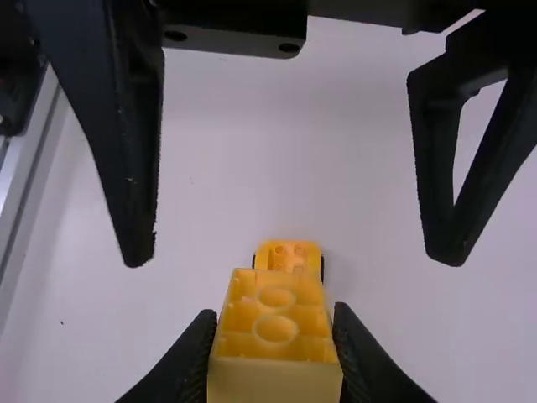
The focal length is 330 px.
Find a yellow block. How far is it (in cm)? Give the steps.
Pixel: (276, 337)
Edges: (216, 335), (331, 335)
Size in pixels = 331 − 216 = 115 px
Actual size ≈ 2.9 cm
Distance from the camera = focal length × actual size / size in pixels = 330 × 2.9 / 115 = 8.3 cm
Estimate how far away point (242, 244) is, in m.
0.313
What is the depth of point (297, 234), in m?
0.310
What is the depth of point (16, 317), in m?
0.320
